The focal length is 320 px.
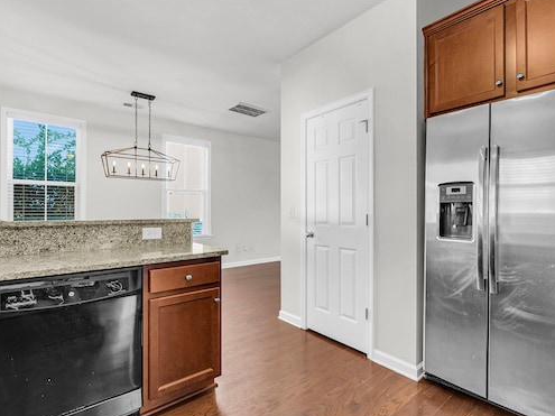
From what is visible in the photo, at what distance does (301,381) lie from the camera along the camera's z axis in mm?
2266

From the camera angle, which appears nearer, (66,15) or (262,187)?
(66,15)

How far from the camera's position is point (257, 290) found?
4.83 m

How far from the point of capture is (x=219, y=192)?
6.80 m

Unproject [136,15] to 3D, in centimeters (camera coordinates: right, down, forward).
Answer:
(-119, -164, 288)

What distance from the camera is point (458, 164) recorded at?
2.00 metres

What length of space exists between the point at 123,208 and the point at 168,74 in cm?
261

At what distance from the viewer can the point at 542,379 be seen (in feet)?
5.30

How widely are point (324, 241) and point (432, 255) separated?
111 centimetres

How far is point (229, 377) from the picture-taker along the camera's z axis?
7.74 feet

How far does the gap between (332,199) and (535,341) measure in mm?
1795

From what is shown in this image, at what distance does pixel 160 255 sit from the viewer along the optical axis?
1988 millimetres

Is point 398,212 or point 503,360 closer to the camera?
point 503,360

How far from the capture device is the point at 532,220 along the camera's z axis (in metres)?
1.67

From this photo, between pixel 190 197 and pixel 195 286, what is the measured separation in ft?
15.3

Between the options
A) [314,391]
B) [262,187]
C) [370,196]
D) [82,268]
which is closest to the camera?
[82,268]

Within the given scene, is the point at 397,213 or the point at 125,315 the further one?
the point at 397,213

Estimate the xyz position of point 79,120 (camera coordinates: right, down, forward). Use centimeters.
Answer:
(-305, -135, 528)

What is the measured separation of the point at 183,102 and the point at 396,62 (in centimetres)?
363

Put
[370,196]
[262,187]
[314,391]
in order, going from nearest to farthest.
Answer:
1. [314,391]
2. [370,196]
3. [262,187]

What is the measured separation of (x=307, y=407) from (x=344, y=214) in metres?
1.53

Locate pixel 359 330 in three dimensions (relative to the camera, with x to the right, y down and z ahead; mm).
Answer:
(703, 1040, 2685)

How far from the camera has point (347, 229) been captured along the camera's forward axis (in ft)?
9.28
